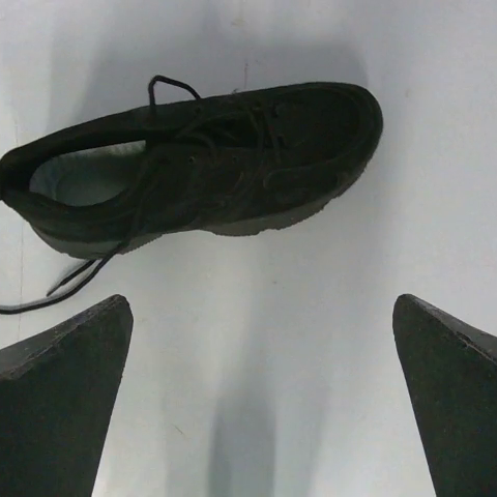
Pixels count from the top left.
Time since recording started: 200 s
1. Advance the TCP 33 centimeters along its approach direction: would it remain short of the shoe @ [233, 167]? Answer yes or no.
No.
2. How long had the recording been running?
200 seconds
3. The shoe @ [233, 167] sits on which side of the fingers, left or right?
Left.
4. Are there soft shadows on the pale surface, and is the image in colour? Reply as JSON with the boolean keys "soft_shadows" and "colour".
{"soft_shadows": true, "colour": true}
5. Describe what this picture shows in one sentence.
A single black lace-up shoe lies on a pale, smooth surface, with two dark gripper fingers reaching in from the lower left and lower right.
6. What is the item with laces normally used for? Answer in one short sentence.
It is worn on a foot to protect it while walking.
